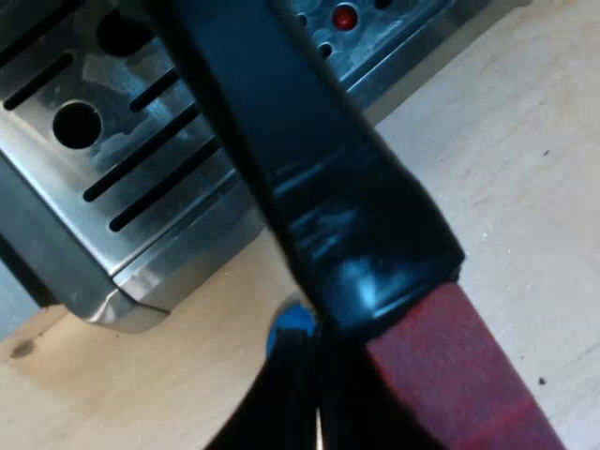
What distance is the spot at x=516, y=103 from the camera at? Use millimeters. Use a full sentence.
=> The spot at x=516, y=103 sits 297 millimeters from the camera.
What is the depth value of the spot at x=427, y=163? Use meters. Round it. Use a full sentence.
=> The estimated depth of the spot at x=427, y=163 from the camera is 0.29 meters.
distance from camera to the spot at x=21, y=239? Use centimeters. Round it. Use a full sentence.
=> The range from the camera to the spot at x=21, y=239 is 22 centimeters.
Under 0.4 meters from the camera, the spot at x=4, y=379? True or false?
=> true
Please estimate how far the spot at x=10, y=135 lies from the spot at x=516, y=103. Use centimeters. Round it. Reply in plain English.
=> Straight-line distance, the spot at x=10, y=135 to the spot at x=516, y=103: 24 centimeters.
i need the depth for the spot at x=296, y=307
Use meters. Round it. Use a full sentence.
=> Measured from the camera, the spot at x=296, y=307 is 0.28 meters away.
